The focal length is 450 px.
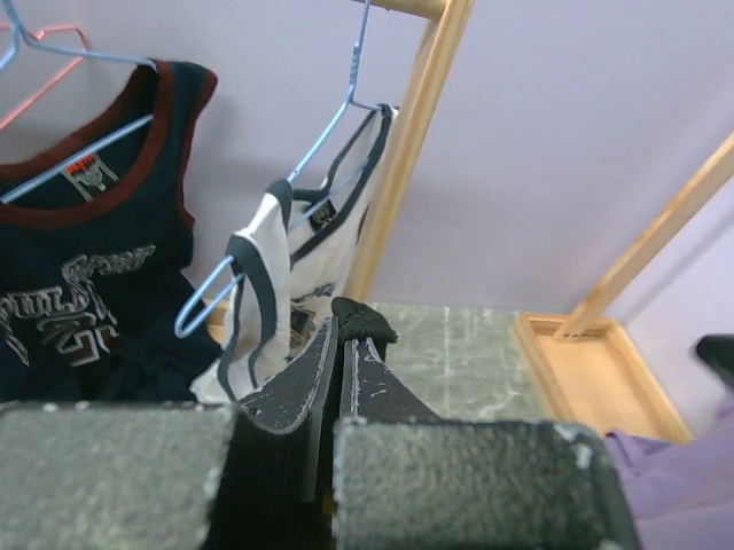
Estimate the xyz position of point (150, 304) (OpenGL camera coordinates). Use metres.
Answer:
(-0.302, -0.037, -0.629)

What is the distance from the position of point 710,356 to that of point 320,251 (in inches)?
14.83

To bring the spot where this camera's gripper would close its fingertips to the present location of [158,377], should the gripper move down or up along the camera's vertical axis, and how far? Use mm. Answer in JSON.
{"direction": "down", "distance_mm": 112}

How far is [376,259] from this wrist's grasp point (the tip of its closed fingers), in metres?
0.341

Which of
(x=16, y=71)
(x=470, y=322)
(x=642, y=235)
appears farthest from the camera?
(x=470, y=322)

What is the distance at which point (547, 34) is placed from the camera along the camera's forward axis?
0.550 metres

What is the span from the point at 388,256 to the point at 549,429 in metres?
0.756

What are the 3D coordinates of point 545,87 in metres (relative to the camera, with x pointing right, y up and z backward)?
(0.241, 0.256, -0.598)

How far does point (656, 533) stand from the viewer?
0.441 m

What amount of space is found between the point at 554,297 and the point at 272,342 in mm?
674

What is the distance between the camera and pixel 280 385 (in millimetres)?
89

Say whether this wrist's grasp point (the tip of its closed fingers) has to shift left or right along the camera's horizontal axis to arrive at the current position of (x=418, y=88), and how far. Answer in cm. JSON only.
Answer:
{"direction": "right", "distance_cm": 4.8}

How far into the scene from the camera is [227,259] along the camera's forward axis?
1.027 ft

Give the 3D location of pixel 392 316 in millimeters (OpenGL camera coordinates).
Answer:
(52, -74, -850)

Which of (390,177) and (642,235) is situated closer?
(390,177)

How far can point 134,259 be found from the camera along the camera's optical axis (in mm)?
570

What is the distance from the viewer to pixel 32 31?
1.576 ft

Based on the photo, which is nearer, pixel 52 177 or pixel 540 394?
pixel 52 177

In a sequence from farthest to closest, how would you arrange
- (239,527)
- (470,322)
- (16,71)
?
1. (470,322)
2. (16,71)
3. (239,527)

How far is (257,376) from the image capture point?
505mm

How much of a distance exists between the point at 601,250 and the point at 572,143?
0.268 m

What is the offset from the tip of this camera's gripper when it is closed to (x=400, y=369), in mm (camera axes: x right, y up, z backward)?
(67, -140, -623)

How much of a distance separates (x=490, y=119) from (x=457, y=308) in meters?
0.401

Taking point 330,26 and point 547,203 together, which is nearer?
point 330,26

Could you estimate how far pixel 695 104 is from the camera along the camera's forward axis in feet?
2.106

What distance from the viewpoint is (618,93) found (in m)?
0.615

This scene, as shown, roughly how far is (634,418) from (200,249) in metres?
0.821
